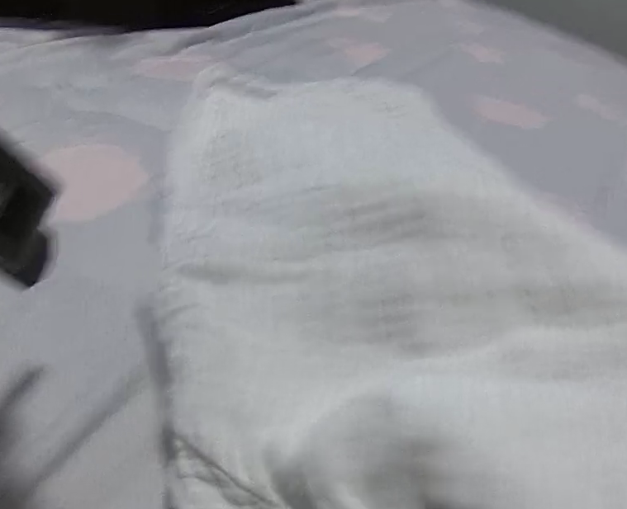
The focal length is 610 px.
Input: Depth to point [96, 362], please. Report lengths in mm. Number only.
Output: 211
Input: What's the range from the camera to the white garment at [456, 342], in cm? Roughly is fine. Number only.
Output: 21
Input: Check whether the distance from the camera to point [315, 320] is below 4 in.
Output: No
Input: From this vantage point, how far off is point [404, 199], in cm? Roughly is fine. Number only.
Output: 25
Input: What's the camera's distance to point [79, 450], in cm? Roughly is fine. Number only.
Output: 18
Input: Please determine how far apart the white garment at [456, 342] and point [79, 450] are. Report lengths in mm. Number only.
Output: 130
